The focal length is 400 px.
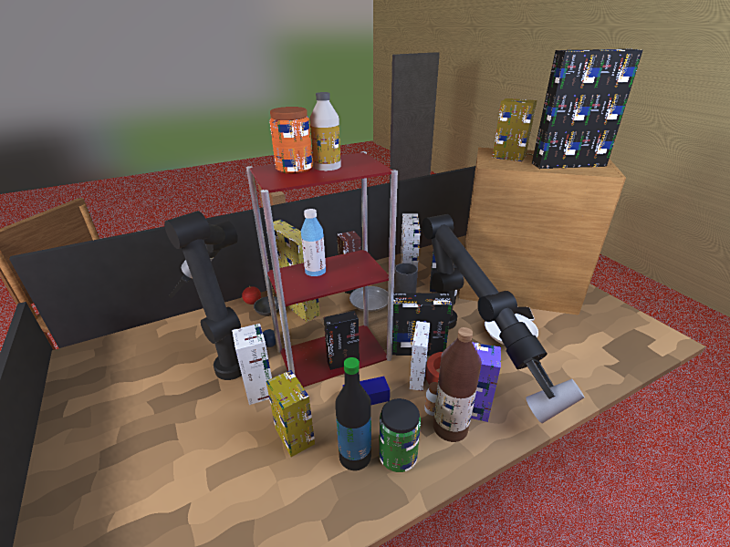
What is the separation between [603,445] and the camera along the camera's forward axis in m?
1.666

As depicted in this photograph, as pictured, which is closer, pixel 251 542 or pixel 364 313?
pixel 251 542

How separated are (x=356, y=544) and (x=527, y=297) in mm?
964

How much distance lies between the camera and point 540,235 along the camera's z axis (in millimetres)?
1279

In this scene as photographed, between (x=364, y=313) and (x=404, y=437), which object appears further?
(x=364, y=313)

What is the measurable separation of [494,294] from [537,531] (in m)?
0.941

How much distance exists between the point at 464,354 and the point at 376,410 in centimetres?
33.6

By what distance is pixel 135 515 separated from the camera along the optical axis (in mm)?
838

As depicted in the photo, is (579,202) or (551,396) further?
(579,202)

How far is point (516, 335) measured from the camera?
3.200 ft

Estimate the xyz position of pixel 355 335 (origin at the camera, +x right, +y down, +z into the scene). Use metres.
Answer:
(-0.027, 0.174, 1.133)

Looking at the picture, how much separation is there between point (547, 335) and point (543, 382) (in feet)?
1.429

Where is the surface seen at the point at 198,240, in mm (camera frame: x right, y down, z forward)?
(-409, -82, 985)

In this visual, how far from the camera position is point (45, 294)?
4.242 feet

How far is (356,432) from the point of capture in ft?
2.768

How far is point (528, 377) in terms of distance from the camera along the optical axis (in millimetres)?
1148

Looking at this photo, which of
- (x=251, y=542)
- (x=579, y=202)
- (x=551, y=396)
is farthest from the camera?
(x=579, y=202)

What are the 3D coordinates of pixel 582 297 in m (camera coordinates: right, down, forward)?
(0.734, 0.082, 1.352)

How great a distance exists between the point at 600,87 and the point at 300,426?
118.4cm

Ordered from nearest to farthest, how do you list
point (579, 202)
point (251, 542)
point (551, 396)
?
point (251, 542) < point (551, 396) < point (579, 202)

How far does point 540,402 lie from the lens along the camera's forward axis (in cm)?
91.3

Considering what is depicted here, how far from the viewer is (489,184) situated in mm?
1237

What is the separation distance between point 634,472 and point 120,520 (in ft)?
5.716
